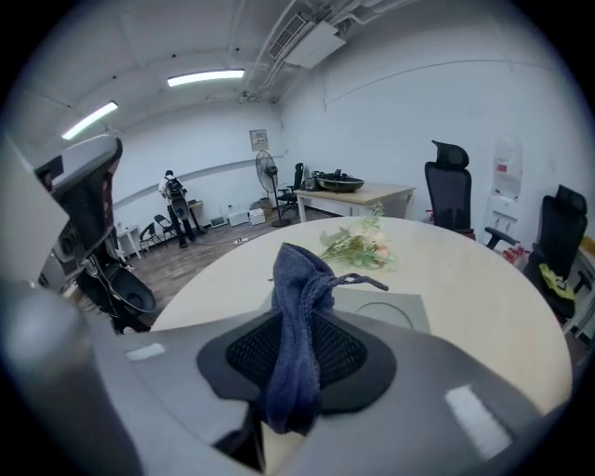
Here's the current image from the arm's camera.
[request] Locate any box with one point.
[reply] [395, 311]
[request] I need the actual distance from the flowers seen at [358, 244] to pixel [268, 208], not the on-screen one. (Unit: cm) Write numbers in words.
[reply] Three hundred seventy-seven centimetres.
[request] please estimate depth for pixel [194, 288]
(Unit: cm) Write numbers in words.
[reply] Thirty-two centimetres.
